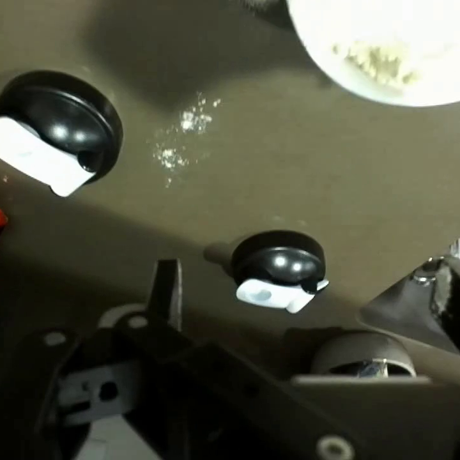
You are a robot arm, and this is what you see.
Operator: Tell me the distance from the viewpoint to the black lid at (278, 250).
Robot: Maybe 44.0 centimeters.
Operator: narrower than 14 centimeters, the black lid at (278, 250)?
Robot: Yep.
